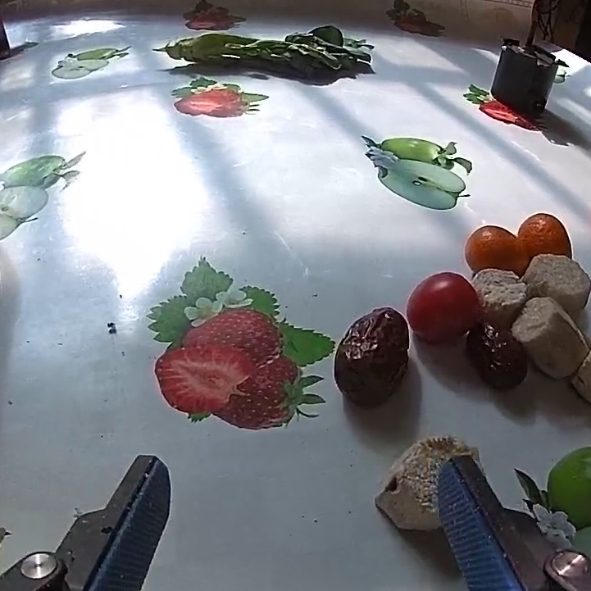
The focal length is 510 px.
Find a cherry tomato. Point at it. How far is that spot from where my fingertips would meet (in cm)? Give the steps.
Where the fingertips would meet: at (303, 461), depth ≈ 13.1 cm
Cherry tomato: at (440, 308), depth ≈ 20.6 cm
Ahead = object depth - fingertip depth = 20.6 - 13.1 = 7.5 cm
Right of the fingertips ≈ 5.7 cm
Down from the fingertips ≈ -4.4 cm
Distance = √(ahead² + right² + down²) = √(7.5² + 5.7² + (-4.4)²) = 10.4 cm
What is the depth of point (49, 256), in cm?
24.0
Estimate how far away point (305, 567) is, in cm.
15.4
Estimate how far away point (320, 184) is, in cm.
29.7
